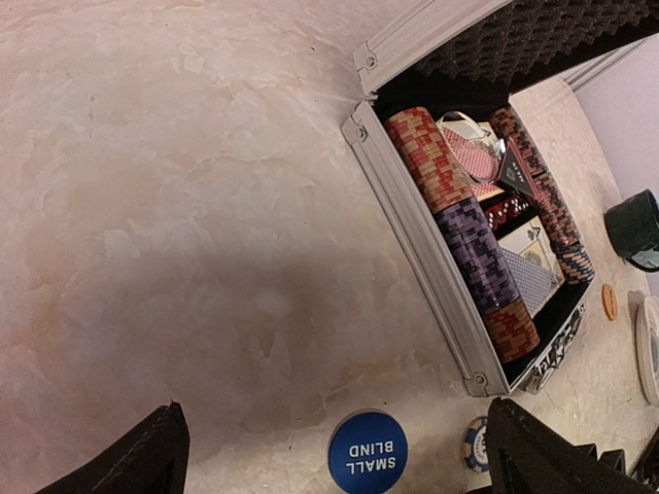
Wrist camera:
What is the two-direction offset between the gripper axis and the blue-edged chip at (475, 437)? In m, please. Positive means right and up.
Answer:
[0.095, -0.117]
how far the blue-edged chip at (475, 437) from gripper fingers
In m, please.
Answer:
0.165
